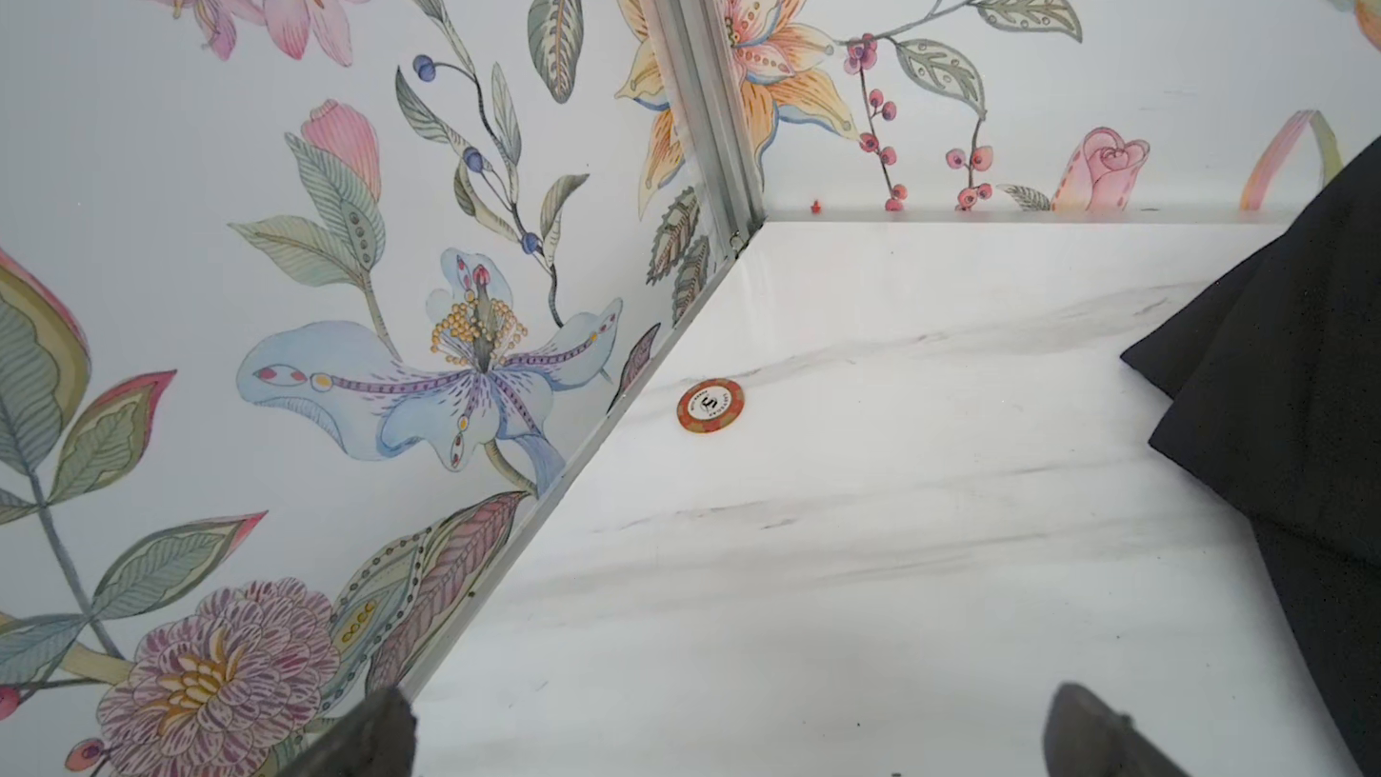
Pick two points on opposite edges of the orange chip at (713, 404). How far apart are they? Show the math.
Real size: about 4.0 cm
Edges: (679, 422), (742, 390)
Size in pixels = sqrt((742 - 679)^2 + (422 - 390)^2) = 71 px
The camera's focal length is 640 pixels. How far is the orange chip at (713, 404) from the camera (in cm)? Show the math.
Depth = focal length * real size / size in pixels = 640 * 4.0 / 71 = 36.1 cm
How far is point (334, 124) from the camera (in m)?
0.29
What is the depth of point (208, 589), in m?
0.27
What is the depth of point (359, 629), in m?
0.33
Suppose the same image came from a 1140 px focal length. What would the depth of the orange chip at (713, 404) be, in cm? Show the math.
Depth = focal length * real size / size in pixels = 1140 * 4.0 / 71 = 64.2 cm
